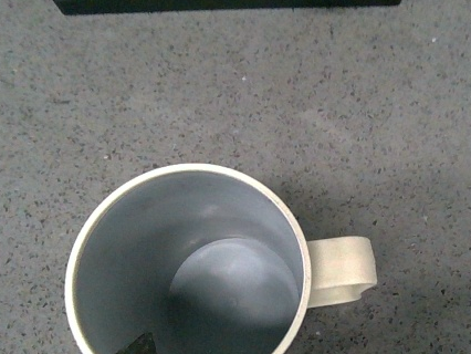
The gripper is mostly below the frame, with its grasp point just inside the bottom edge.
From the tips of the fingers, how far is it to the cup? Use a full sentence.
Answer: Distance from the claw tips to the cup is estimated at 15.8 cm.
